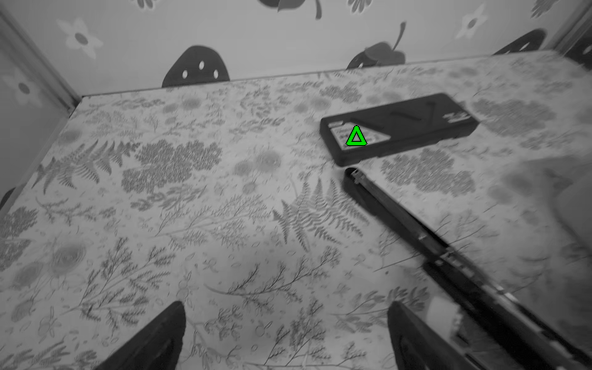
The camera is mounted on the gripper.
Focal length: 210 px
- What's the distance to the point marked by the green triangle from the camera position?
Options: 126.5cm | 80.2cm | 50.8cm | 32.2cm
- 32.2cm
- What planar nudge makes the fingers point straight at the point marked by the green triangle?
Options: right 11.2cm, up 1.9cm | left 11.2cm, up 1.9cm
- right 11.2cm, up 1.9cm
